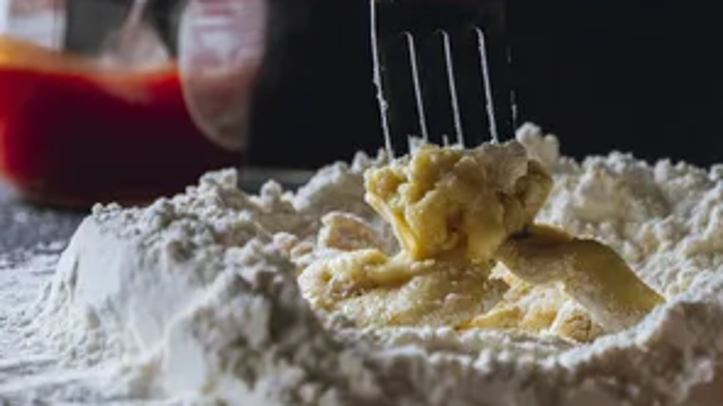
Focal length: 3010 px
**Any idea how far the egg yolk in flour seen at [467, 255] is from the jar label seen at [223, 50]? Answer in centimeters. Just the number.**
18.3

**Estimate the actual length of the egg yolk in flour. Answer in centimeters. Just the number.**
7.6

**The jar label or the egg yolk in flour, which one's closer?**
egg yolk in flour

